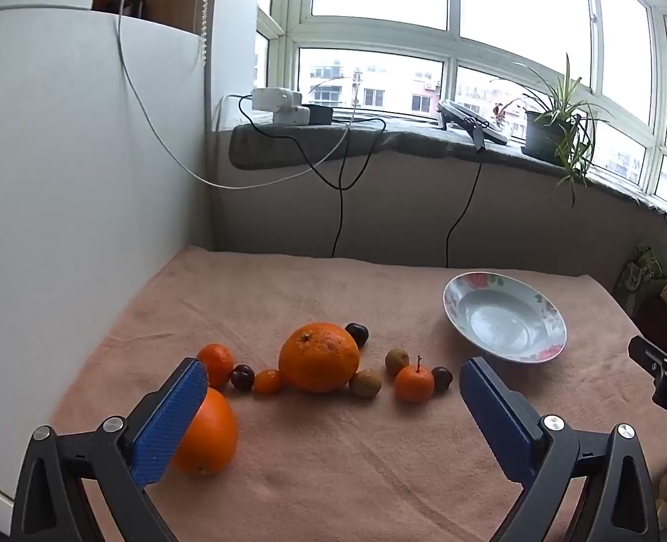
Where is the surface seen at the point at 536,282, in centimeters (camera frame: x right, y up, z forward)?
(36.4, -2.0, 44.9)

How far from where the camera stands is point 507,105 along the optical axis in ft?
3.421

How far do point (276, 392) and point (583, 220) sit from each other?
0.792m

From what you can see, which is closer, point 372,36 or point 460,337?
point 460,337

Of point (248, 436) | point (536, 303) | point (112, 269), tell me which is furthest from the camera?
point (536, 303)

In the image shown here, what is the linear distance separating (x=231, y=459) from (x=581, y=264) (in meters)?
0.896

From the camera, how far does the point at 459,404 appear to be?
25.2 centimetres

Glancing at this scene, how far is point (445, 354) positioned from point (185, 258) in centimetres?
41.5

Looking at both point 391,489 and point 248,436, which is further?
point 248,436

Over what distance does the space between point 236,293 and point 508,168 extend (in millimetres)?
565

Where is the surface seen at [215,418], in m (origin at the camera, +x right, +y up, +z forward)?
(-0.085, -0.106, 0.186)

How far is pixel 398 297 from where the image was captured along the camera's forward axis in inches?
15.82

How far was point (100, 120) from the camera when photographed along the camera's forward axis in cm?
22.8

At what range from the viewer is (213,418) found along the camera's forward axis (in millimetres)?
185

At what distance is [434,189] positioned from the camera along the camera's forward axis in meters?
0.548

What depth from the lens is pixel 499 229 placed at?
1.911 feet

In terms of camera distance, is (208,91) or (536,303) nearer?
(536,303)

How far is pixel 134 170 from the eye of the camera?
1.043 ft

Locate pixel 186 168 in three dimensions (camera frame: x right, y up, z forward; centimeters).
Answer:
(-25.6, 17.8, 45.5)

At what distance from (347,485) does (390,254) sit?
486 millimetres

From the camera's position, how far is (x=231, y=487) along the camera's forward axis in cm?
17.7

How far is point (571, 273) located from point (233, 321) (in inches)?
32.81

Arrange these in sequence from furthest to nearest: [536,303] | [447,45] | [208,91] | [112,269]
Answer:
[447,45] > [208,91] > [536,303] > [112,269]
